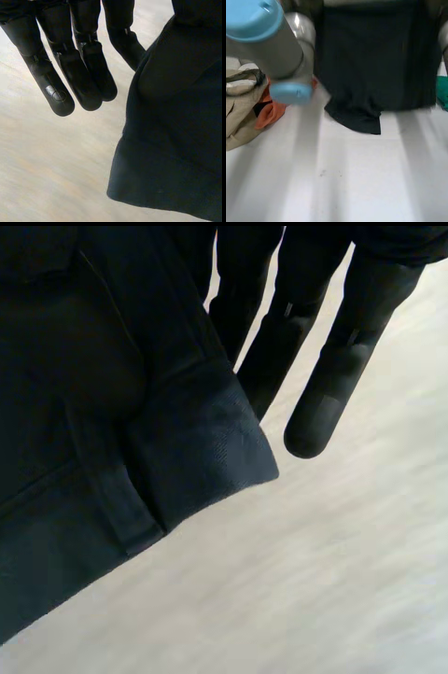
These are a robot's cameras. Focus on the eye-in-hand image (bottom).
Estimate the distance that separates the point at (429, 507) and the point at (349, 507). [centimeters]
14.8

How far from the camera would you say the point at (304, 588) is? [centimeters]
57.7

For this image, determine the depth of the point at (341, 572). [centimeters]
59.5

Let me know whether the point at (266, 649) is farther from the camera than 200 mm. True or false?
True.

